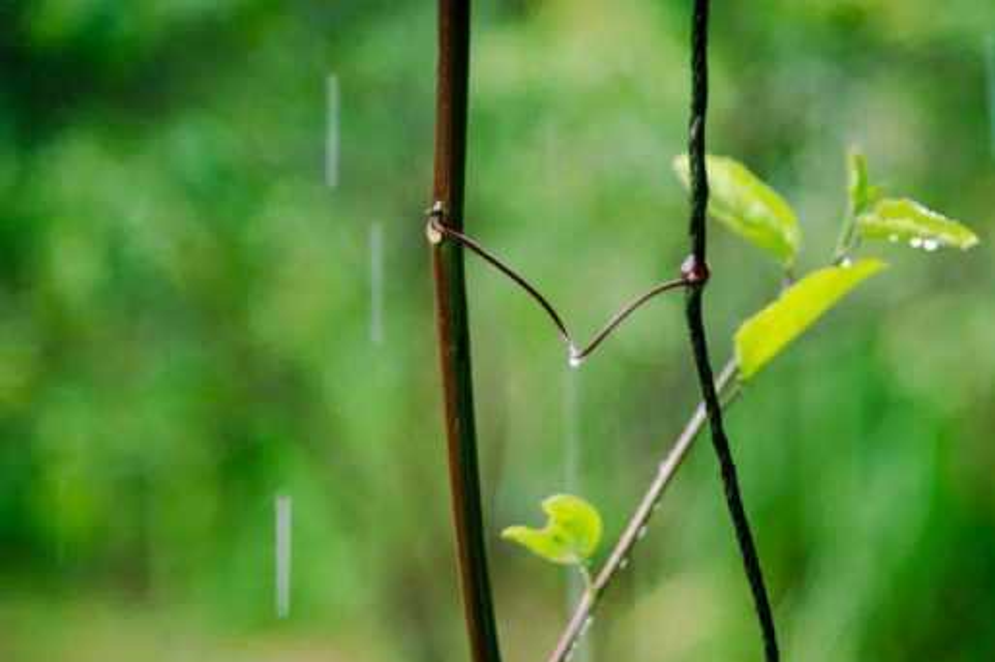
I need the length of the green leaf at (796, 312). Measure in mm. No need to be exact.

34

